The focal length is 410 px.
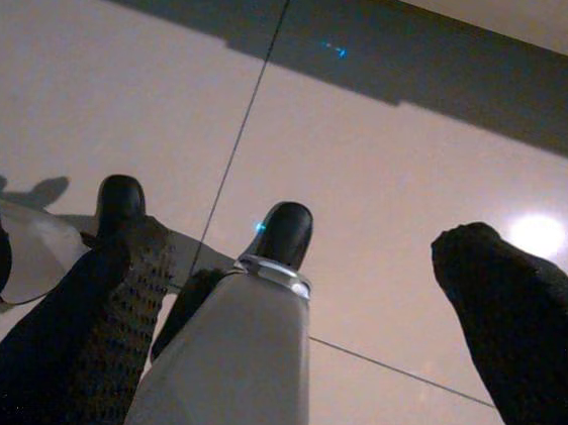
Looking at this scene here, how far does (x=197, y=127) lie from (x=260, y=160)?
0.356 ft

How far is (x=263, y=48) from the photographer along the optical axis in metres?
0.597

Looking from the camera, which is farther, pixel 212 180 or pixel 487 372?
pixel 212 180

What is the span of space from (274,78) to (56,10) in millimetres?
362

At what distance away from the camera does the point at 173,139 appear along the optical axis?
612 mm

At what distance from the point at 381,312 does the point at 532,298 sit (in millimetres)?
559

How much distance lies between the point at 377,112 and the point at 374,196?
0.407ft

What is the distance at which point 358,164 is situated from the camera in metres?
0.596

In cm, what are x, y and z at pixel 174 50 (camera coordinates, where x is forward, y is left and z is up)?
(60.6, 16.8, 24.8)

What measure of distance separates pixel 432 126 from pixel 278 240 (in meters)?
0.281

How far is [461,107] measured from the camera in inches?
22.96

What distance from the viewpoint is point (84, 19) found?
0.613 metres

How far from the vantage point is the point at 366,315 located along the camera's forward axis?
603 mm

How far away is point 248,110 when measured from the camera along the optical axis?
0.604 m

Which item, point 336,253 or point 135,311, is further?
point 336,253

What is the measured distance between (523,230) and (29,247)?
622mm

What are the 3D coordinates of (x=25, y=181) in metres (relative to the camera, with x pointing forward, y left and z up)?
(0.623, 0.407, 0.049)

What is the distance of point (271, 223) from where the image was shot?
59.8cm

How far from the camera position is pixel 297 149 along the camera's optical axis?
601 mm

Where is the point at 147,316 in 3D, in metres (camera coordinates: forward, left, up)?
(0.084, 0.029, -0.022)
